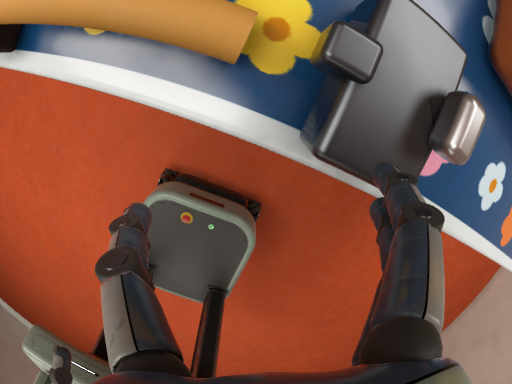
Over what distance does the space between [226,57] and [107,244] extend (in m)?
1.487

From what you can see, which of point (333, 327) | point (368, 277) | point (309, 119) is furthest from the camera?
point (333, 327)

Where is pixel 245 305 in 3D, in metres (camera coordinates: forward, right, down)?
(1.420, -0.070, 0.761)

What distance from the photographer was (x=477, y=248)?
25.8cm

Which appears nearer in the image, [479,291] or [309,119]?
[309,119]

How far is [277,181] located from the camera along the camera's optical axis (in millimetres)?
1057

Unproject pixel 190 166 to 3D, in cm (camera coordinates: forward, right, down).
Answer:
(102.6, -30.0, -11.7)

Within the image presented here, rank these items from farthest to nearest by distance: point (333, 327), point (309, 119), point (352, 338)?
1. point (352, 338)
2. point (333, 327)
3. point (309, 119)

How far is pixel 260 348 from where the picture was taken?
66.48 inches

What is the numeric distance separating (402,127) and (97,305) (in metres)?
2.295

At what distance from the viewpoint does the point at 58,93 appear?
2.754 feet

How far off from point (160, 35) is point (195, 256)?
0.897 m

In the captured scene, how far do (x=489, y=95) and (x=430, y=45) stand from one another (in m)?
0.178

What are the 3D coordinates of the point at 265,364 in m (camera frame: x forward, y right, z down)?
(1.846, 0.094, 1.711)

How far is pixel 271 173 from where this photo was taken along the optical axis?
1.041 meters

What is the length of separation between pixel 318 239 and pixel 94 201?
1283 mm

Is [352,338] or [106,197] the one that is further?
[352,338]

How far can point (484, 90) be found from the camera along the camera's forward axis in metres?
0.159

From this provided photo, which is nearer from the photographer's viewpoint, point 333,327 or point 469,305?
point 333,327

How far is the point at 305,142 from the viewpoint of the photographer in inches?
6.37

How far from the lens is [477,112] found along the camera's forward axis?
0.092 m

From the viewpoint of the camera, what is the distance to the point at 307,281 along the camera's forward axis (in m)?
1.326

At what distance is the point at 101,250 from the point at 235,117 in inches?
60.13
